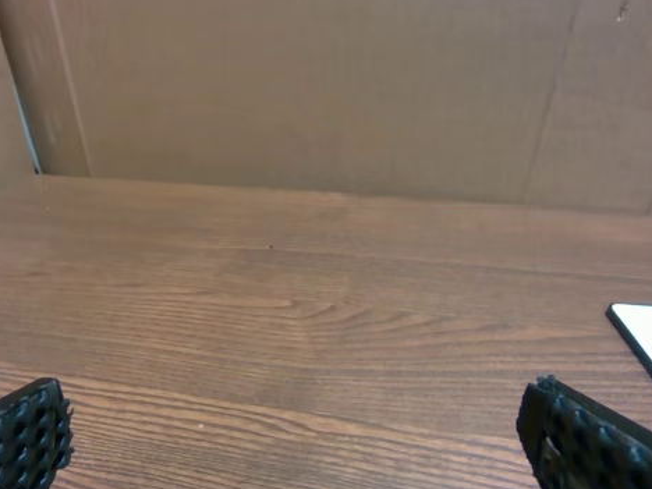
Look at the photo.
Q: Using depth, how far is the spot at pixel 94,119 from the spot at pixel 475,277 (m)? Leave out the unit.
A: 0.574
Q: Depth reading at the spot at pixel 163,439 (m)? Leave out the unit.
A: 0.276
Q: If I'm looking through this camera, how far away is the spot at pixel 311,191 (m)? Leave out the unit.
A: 0.620
